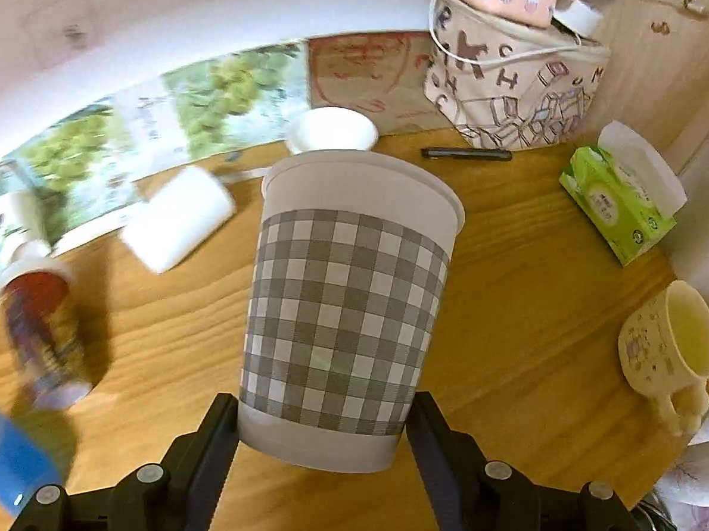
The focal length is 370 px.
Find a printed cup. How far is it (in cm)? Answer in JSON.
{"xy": [357, 230], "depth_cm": 9.3}
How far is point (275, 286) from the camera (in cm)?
10.0
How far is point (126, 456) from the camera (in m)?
0.249
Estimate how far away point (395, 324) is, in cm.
9.5
